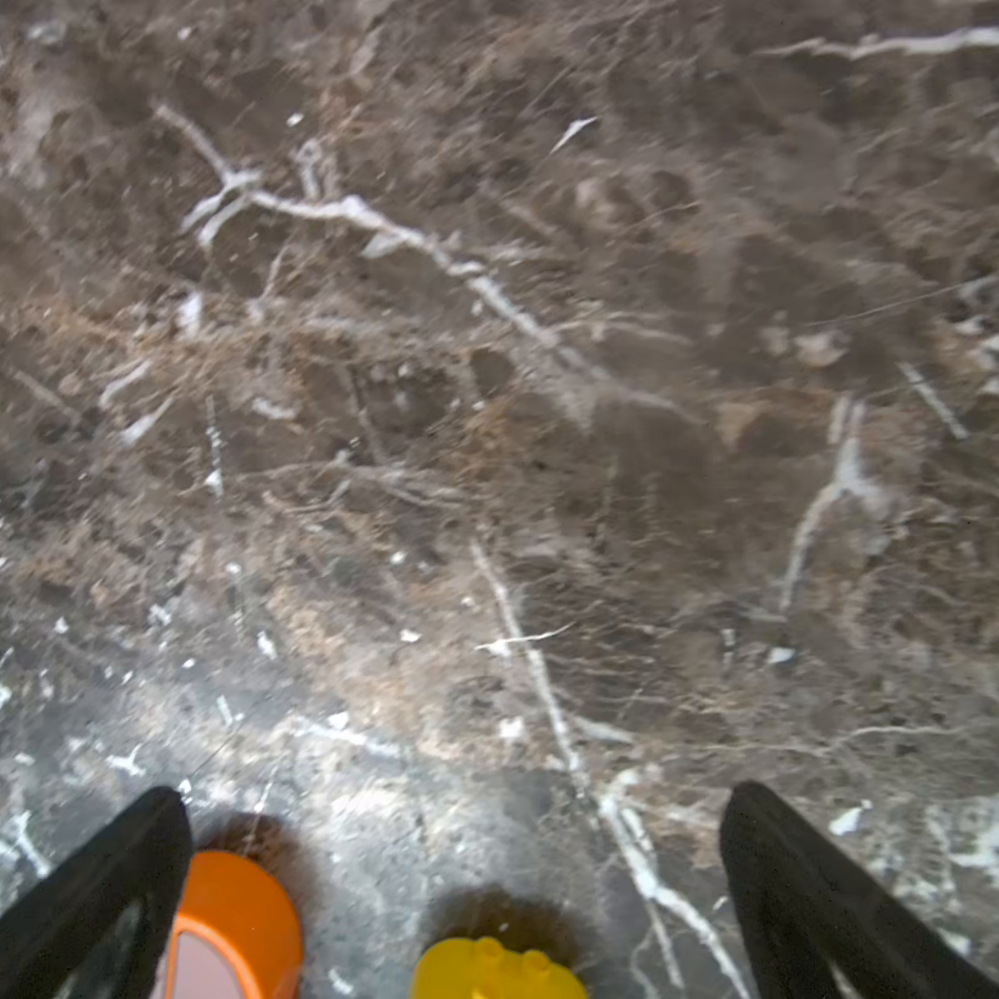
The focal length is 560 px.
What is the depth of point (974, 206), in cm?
18.7
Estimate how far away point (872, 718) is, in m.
0.186
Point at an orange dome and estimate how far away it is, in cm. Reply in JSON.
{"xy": [234, 921], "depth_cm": 18.3}
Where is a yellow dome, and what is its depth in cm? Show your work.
Location: (494, 968)
Edge pixels: (415, 967), (568, 967)
Size in the image = 568 − 415 = 153 px
True size ≈ 5.1 cm
Distance from the camera = focal length × true size ÷ size in the image = 560 × 5.1 ÷ 153 = 18.7 cm
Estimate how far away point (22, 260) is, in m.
0.215
